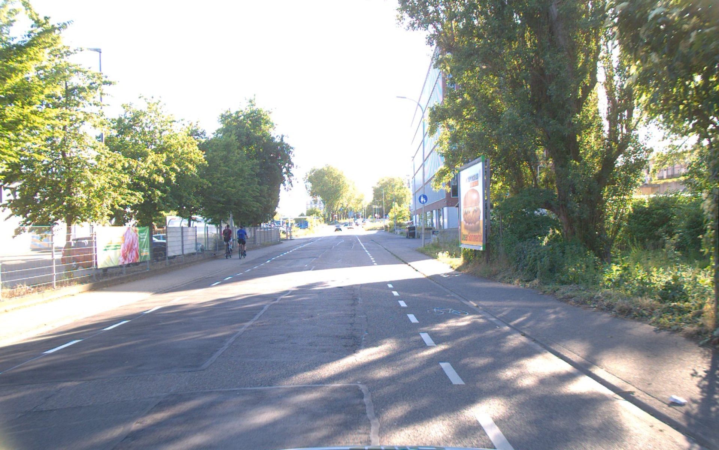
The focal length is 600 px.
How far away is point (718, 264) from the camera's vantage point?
764 centimetres

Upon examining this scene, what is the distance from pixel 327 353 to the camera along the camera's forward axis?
7.27 m

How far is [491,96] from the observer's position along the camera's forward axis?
69.6ft

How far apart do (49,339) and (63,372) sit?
3379mm

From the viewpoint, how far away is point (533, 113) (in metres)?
19.1

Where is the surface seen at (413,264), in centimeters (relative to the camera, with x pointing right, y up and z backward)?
(219, -188, -2749)

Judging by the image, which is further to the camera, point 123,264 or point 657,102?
point 123,264

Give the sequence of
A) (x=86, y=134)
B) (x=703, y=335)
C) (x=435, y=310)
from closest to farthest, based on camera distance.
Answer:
1. (x=703, y=335)
2. (x=435, y=310)
3. (x=86, y=134)

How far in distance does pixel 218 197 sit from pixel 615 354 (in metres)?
29.3

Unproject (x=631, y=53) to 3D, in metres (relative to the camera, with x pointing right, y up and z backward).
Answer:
(3.22, 1.93, -7.32)

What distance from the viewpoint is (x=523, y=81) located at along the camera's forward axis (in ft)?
62.3

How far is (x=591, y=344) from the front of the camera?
25.8ft

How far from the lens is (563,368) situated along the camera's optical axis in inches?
271

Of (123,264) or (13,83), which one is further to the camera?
(123,264)

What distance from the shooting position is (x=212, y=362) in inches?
270

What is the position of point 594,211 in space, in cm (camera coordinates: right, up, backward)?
(775, 33, -2049)

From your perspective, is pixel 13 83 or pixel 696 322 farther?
pixel 13 83

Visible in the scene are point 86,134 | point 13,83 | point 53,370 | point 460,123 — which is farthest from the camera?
point 460,123

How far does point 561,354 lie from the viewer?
762cm

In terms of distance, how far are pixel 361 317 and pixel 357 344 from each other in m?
2.58

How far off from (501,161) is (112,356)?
1495cm

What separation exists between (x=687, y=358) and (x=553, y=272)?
867 cm

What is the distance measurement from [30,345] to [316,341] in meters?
4.48
